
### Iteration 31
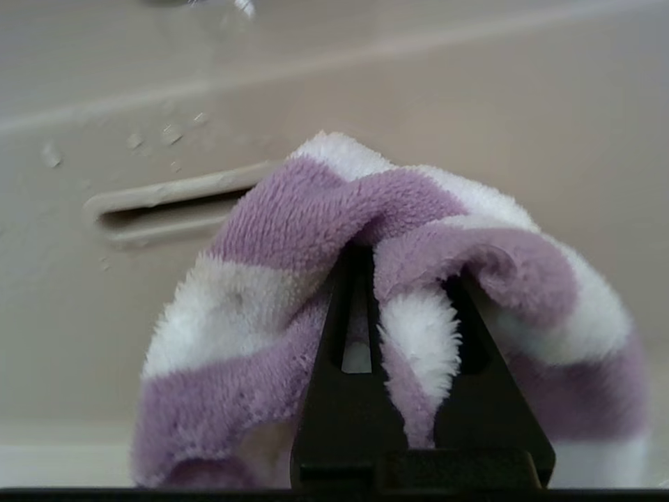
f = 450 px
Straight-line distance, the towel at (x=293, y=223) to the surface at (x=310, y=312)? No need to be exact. approx. 2 cm

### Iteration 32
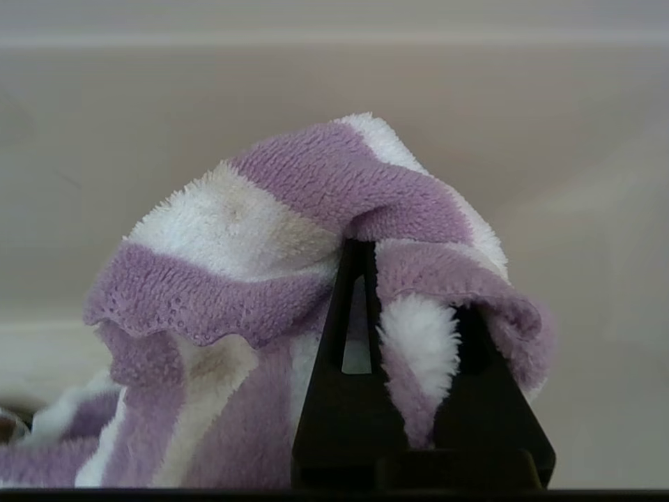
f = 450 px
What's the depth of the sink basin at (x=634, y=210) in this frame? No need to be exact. approx. 16 cm
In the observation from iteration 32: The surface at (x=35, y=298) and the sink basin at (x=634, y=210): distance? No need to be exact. approx. 26 cm

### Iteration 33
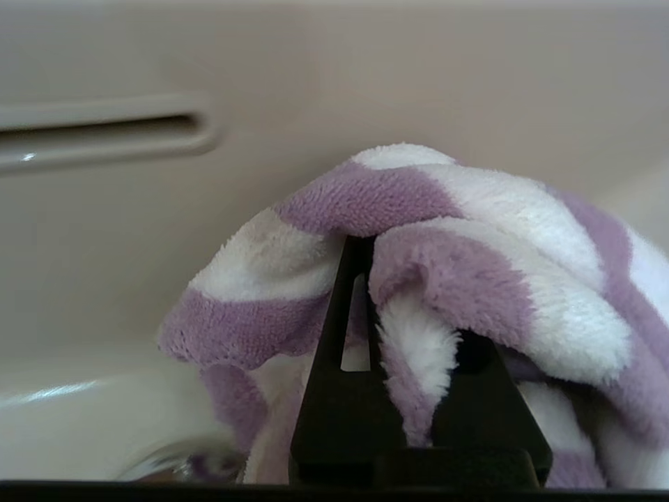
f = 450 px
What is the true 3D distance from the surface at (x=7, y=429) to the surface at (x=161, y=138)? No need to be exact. approx. 12 cm

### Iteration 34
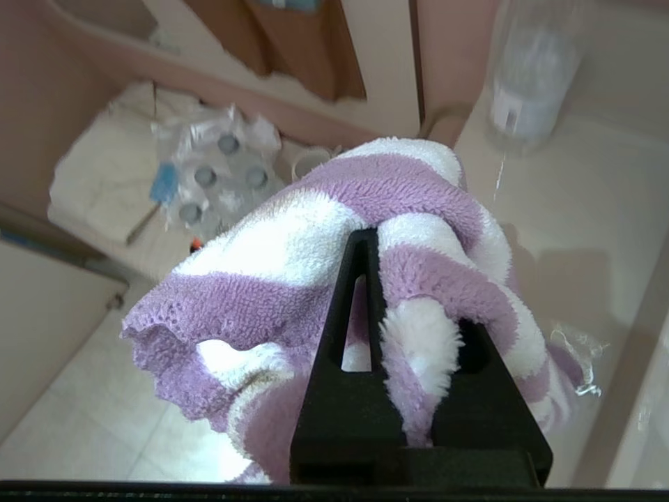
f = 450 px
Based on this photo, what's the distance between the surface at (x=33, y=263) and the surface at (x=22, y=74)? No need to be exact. approx. 45 cm
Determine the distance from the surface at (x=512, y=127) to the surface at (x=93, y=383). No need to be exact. approx. 145 cm
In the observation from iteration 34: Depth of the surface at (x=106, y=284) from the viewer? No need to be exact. approx. 139 cm

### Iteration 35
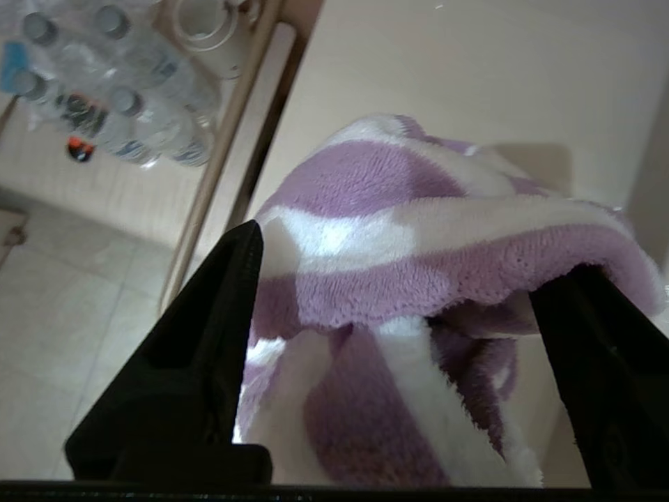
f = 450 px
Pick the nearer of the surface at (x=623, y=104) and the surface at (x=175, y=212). the surface at (x=623, y=104)
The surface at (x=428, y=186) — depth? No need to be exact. approx. 10 cm

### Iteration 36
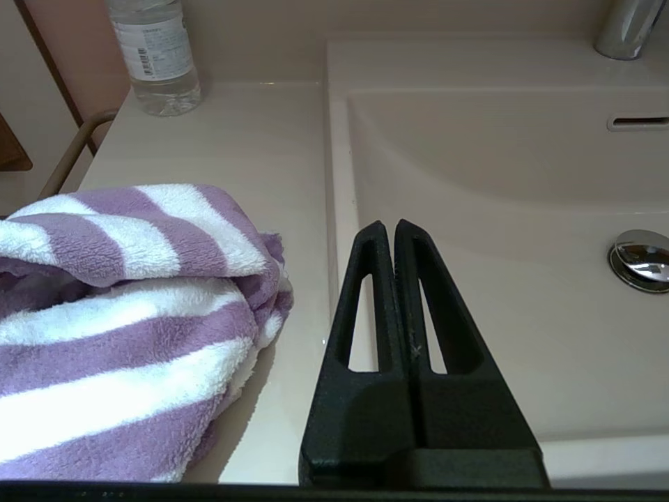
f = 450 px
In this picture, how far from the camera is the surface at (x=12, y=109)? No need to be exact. approx. 55 cm
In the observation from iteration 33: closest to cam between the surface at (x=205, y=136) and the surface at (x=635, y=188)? the surface at (x=205, y=136)
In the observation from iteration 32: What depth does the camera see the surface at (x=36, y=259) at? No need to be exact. approx. 20 cm
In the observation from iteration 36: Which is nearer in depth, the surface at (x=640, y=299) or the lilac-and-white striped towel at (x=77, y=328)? the lilac-and-white striped towel at (x=77, y=328)
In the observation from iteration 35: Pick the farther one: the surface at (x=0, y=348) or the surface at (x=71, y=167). the surface at (x=0, y=348)
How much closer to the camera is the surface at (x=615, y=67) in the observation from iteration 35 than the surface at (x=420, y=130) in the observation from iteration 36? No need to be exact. 17 cm
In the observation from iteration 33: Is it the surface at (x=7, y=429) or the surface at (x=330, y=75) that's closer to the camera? the surface at (x=330, y=75)
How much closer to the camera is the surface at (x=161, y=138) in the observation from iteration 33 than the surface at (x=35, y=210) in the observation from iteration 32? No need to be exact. 5 cm
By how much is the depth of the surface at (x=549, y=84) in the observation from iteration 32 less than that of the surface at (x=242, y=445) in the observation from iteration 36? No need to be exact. 10 cm
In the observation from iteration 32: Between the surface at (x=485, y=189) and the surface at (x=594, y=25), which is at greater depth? the surface at (x=485, y=189)
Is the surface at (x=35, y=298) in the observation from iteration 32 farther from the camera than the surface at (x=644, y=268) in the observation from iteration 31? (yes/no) yes
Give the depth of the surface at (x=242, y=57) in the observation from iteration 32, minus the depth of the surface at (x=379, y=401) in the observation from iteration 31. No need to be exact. 7 cm
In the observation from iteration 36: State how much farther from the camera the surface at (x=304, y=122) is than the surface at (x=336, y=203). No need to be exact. approx. 16 cm
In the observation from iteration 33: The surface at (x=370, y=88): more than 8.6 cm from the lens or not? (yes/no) yes
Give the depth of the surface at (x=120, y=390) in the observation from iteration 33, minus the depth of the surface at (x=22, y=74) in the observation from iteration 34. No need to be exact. -79 cm
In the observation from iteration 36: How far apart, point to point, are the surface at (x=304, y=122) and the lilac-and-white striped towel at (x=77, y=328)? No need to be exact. approx. 32 cm
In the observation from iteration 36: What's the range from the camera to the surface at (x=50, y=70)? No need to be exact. approx. 52 cm
